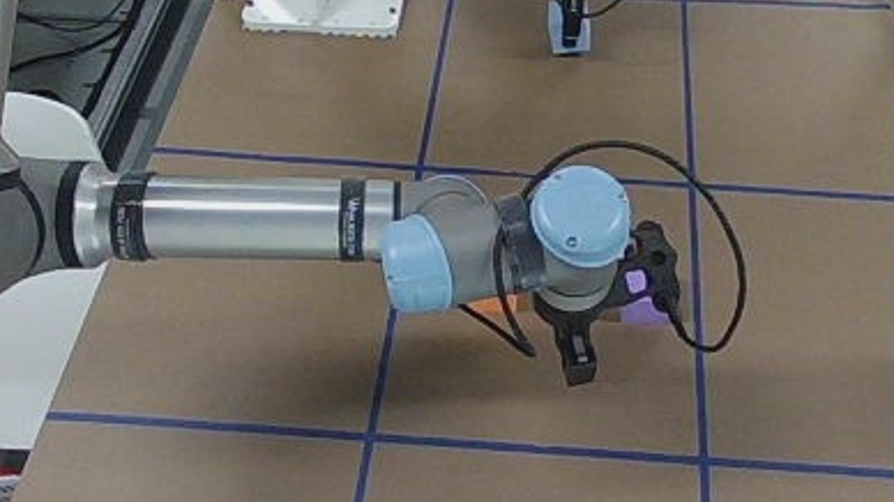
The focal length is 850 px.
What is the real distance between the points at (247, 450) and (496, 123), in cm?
58.0
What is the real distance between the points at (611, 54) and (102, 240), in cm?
86.9
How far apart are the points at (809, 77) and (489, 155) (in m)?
0.531
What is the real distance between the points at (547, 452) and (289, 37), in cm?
80.3
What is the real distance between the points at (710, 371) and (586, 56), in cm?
55.5
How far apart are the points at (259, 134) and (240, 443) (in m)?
0.476
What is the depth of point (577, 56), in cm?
136.1
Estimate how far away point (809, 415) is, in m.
1.036
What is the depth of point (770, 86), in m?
1.349
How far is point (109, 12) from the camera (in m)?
2.450
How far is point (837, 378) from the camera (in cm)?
106.3
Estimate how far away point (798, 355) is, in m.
1.082
